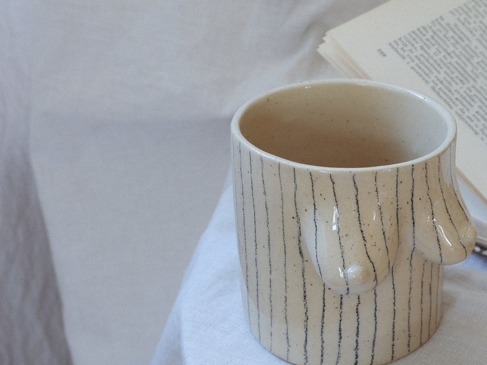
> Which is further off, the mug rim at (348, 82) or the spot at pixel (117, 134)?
spot at pixel (117, 134)
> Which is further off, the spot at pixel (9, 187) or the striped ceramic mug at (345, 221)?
spot at pixel (9, 187)
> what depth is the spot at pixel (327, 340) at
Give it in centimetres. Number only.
44.2
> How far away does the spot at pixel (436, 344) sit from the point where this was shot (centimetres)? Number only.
46.9
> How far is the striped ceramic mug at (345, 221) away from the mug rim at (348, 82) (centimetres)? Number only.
7.6
